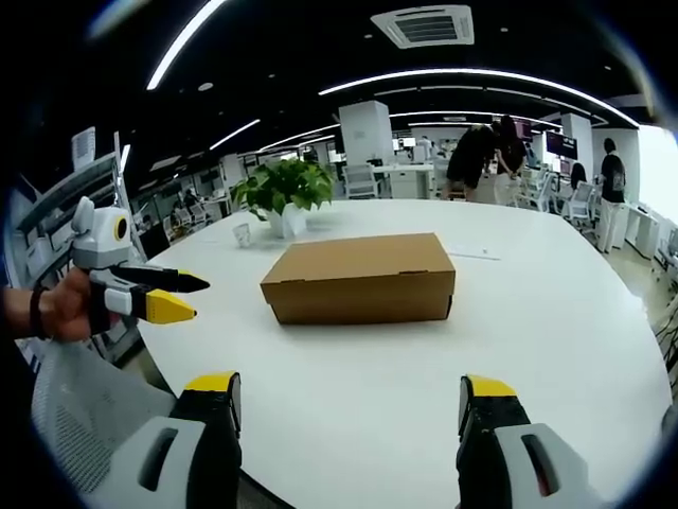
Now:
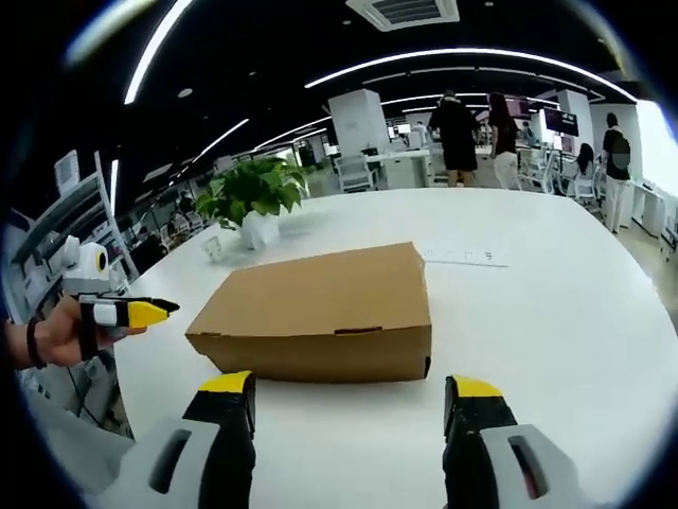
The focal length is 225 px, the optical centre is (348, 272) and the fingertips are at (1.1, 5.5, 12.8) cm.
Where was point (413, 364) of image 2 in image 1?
[438, 303]
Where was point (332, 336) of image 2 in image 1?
[395, 276]
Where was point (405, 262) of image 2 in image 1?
[430, 243]
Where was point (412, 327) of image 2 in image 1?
[444, 271]
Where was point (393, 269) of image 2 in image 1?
[421, 247]
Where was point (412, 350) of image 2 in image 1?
[440, 290]
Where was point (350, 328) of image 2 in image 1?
[406, 271]
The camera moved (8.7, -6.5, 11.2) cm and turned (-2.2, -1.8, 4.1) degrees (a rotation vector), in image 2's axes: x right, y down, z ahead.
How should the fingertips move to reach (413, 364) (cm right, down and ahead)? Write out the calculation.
Same point in image 1: (438, 303)
Lens distortion: too large to triangulate
Depth by eye ≈ 19.6 cm
Right of the camera ≈ 6.2 cm
Down from the camera ≈ 8.8 cm
From the fingertips = (right, down, depth) − fingertips = (6.2, 8.8, 19.6) − (1.1, 5.5, 12.8) = (5.1, 3.3, 6.8) cm
Between the fingers? no
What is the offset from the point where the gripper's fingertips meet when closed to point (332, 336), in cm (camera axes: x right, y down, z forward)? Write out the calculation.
Same point in image 1: (395, 276)
Lens distortion: small
Corrected for the turn = (395, 276) rotated by (2.2, 1.8, -4.1) degrees = (402, 264)
Parallax in y = 264 − 336 = -72 px
Pixels from centre = 264 − 272 = -8 px
Depth = (focal length × move down − pixels from centre × move ahead) ÷ parallax = (225 × (-6.5) − (-8) × 11.2) ÷ (-72) = (-1462.5 − (-89.6)) ÷ (-72) = -1372.9 ÷ (-72) = 19.1 cm
Right of the camera ≈ -1.4 cm
Down from the camera ≈ 5.6 cm
From the fingertips = (right, down, depth) − fingertips = (-1.4, 5.6, 19.1) − (1.1, 5.5, 12.8) = (-2.5, 0.1, 6.3) cm
Between the fingers? no
